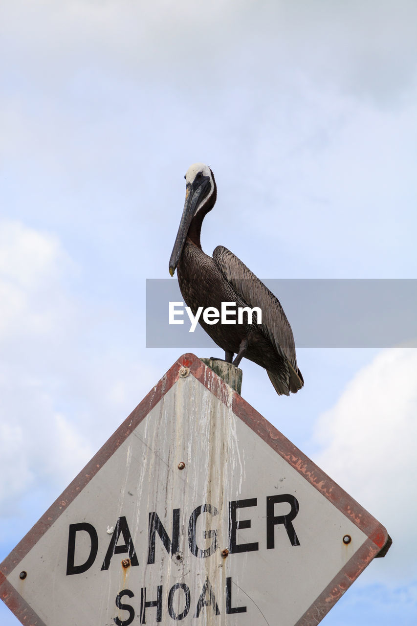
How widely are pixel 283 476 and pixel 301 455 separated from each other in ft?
0.29

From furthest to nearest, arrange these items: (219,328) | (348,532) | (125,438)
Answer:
(219,328), (125,438), (348,532)

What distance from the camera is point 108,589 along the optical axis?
7.59ft

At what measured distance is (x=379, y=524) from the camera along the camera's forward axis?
211cm

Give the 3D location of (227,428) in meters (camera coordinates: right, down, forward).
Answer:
(0.06, 0.39, 2.48)

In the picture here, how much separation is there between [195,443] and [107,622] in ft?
2.04

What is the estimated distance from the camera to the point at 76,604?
7.68 ft

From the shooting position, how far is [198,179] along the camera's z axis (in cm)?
573

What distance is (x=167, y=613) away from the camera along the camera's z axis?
2.21 metres

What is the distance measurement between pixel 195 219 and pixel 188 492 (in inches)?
140

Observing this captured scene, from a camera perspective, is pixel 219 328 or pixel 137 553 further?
pixel 219 328

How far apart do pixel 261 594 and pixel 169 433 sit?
63 centimetres

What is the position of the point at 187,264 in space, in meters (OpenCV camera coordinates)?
(-0.15, -0.35, 5.27)

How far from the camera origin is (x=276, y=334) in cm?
573

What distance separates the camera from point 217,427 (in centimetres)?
249

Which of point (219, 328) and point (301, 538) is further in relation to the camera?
point (219, 328)

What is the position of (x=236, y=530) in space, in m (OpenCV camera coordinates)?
(0.09, 0.68, 2.26)

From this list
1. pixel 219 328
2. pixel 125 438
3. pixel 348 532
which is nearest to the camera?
pixel 348 532

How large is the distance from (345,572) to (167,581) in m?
0.55

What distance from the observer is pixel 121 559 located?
234 centimetres

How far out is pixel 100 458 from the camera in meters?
2.55

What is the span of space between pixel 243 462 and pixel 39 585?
790 mm
